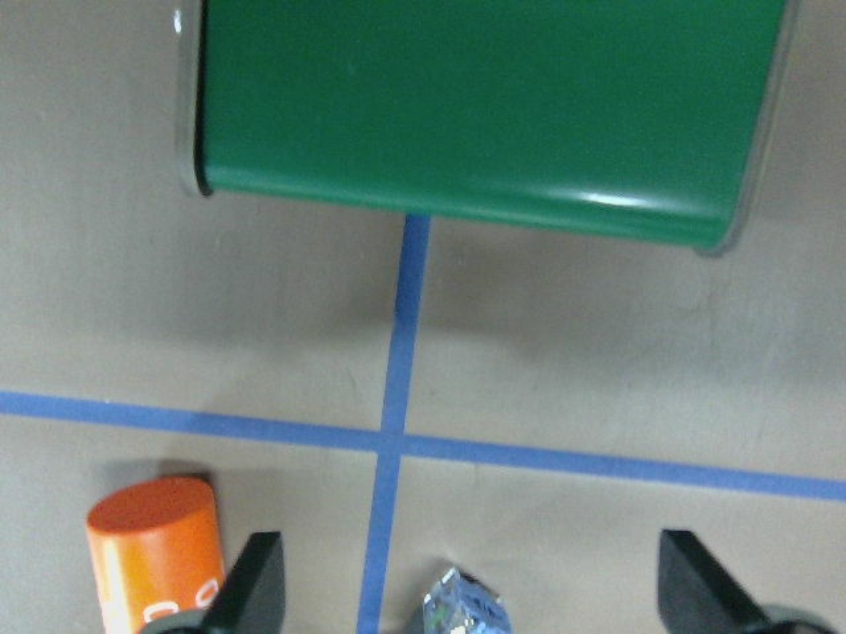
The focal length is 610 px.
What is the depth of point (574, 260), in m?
0.245
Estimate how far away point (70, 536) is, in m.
0.262
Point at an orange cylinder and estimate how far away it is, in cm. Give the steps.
Position in the image: (153, 542)
Endpoints: (93, 565), (219, 542)
Size in pixels = sqrt((219 - 93)^2 + (565 - 542)^2) = 128 px
Actual size ≈ 4.5 cm
Depth = focal length * actual size / size in pixels = 610 * 4.5 / 128 = 21.4 cm
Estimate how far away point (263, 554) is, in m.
0.131
